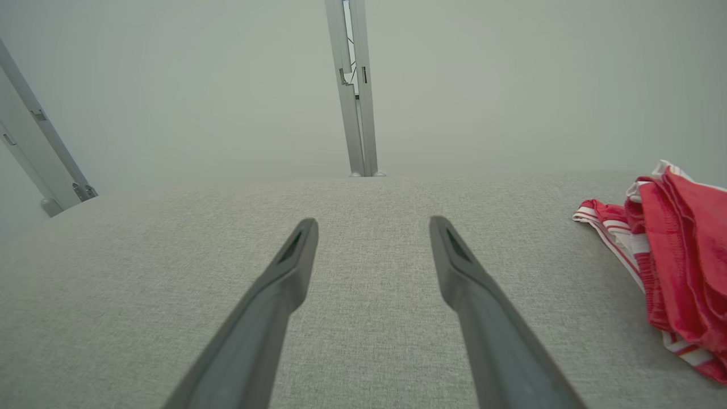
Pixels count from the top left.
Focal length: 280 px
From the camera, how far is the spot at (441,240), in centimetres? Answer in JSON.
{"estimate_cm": 9.4}
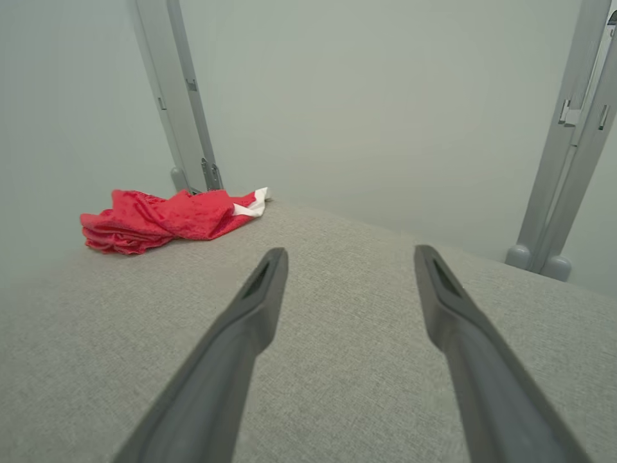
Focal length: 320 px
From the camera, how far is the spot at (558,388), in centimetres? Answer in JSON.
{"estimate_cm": 19.9}
